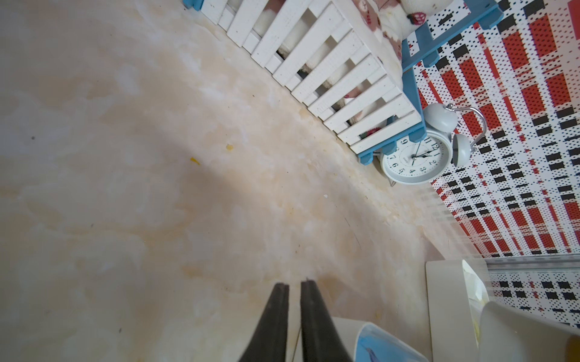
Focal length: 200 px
> For this image, determine the depth of the spot at x=229, y=309.
1. 6.9 centimetres
2. 3.2 centimetres
3. 14.9 centimetres
3. 14.9 centimetres
> how far away is the spot at x=368, y=284 from the spot at x=345, y=203
1. 5.4 centimetres
2. 10.0 centimetres
2. 10.0 centimetres
> what is distance of the spot at x=368, y=284 to the camera
1. 50.9 centimetres
2. 26.3 centimetres
2. 26.3 centimetres
> Estimate depth: the spot at x=345, y=203.
1. 13.4 centimetres
2. 28.3 centimetres
2. 28.3 centimetres
